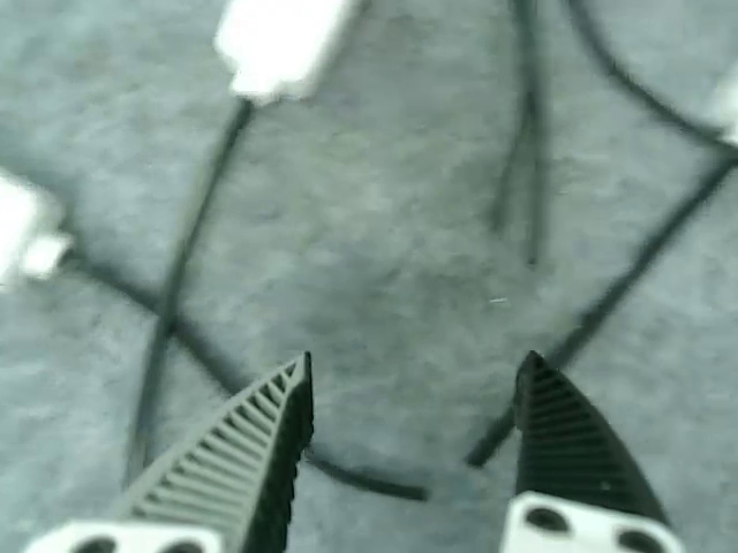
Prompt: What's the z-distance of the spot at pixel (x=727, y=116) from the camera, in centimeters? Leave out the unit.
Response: 14.1

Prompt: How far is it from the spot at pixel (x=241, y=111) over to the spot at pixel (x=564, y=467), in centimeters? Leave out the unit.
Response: 10.7

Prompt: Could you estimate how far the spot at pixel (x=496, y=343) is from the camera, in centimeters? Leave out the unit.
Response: 13.4

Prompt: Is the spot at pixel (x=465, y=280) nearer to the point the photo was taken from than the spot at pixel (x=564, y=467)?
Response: No

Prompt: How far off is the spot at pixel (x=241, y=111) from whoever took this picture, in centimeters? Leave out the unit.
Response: 13.3

